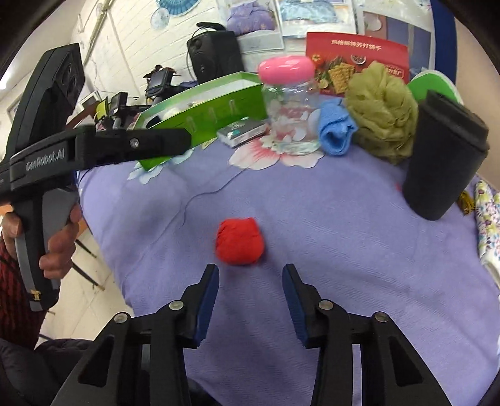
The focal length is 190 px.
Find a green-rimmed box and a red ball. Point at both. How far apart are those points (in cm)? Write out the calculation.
Green-rimmed box: pixel (231, 97), depth ~ 27.5 cm
Red ball: pixel (240, 241), depth ~ 16.0 cm
Gap in the image plane ~ 22.1 cm
Depth gap = 27.5 - 16.0 = 11.5 cm
Distance = sqrt(gap in the image plane**2 + depth gap**2) = sqrt(22.1**2 + 11.5**2) = 24.9 cm
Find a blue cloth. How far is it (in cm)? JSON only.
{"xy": [336, 126], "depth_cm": 19.4}
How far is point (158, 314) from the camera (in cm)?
6.8
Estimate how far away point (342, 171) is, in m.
0.214
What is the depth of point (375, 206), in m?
0.181
